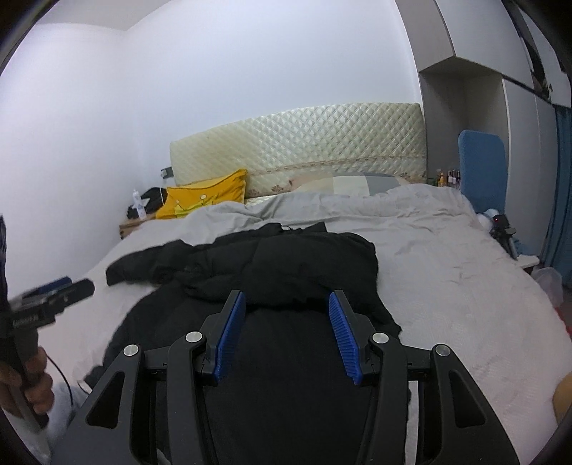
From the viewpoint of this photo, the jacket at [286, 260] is 424 mm away.
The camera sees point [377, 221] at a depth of 752 mm.
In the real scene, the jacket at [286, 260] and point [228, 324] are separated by 339 mm, point to point.
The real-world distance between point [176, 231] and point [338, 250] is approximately 780 mm.
